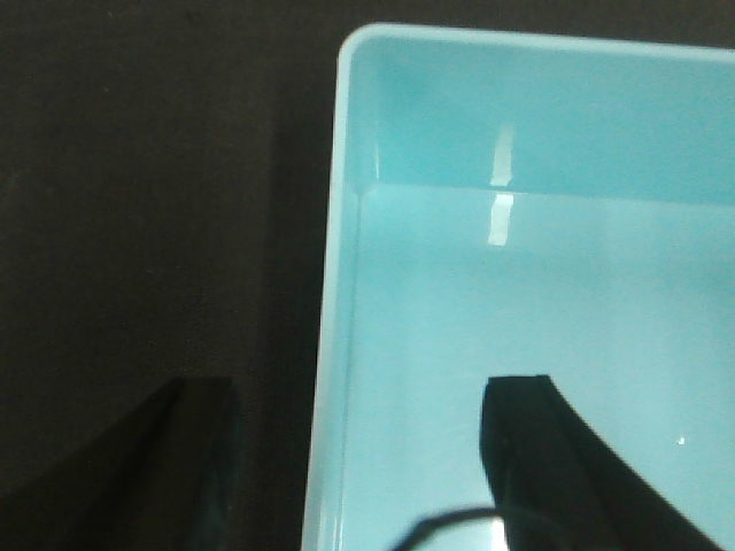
Camera-to-surface at (x=709, y=238) range, in m? No need to be exact. Digits only.
=> 0.27
Determine the distance from the surface at (x=451, y=520) to the surface at (x=488, y=451). (in m) No need to be exact. Digits only.
=> 0.15
What's the distance from my viewpoint to the surface at (x=252, y=26), in m? No need to be exact. Digits only.
=> 0.30
what depth is the surface at (x=488, y=451) at
(in m) No need to be exact. Digits only.
=> 0.11
The surface at (x=451, y=520) is how far from the camera, in m? No need to be exact. Digits only.
=> 0.24
The surface at (x=451, y=416) and the surface at (x=709, y=238): distance, in m? No need to be exact. Digits only.
=> 0.15
The surface at (x=408, y=211) is how far from the camera, in m? No need to be exact. Digits only.
=> 0.27
